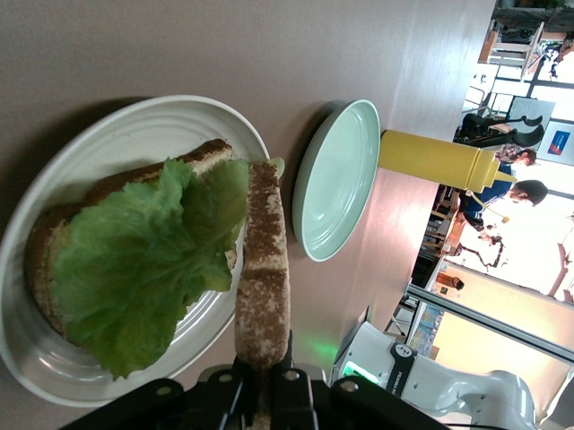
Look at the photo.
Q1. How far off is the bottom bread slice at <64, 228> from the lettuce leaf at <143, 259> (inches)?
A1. 1.5 inches.

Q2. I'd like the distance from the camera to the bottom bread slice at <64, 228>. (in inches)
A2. 6.2 inches.

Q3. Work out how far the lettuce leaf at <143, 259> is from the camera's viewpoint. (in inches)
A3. 6.9 inches.

